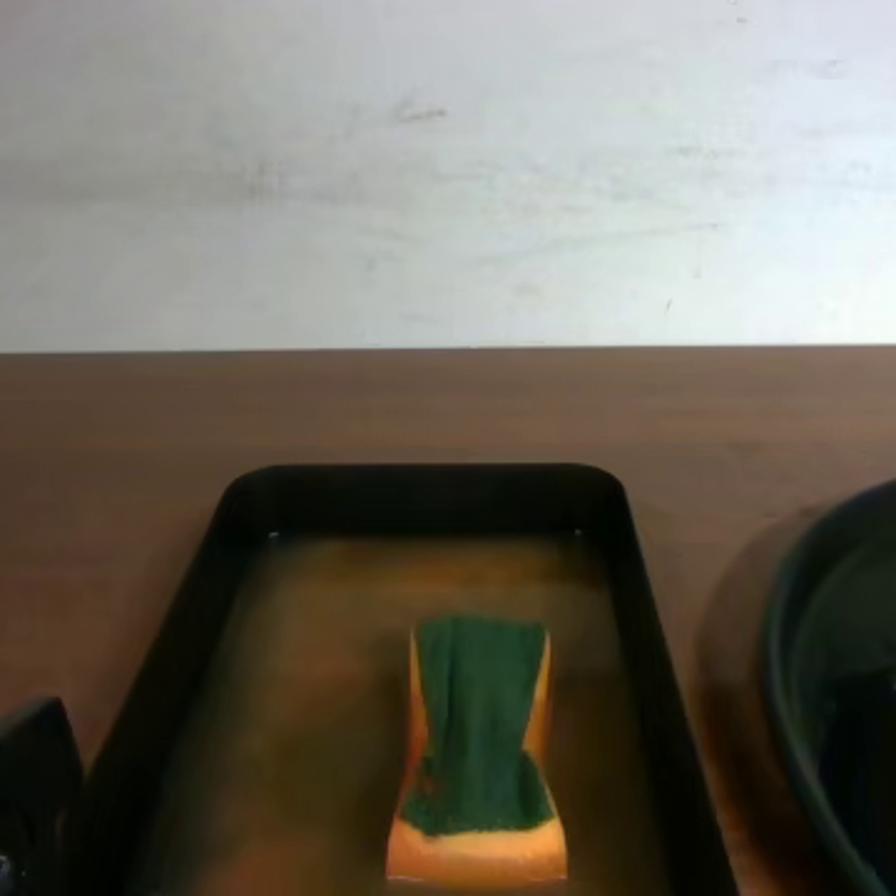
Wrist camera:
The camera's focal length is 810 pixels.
### Before grasping, in my camera's picture, do I need to go up or down to point straight at the small tray at pixel (237, 805)? Use a full sentence.
In my own camera frame, to point at the small tray at pixel (237, 805) I have to go down.

### In the end effector's frame, what's the up/down move from the current aim to the sponge? Use a full sentence.
In the wrist camera image, the vertical offset of the sponge from the gripper's pointing line is 138 millimetres down.

### right shift needed to reach the small tray at pixel (237, 805)? Answer yes or no.
No.

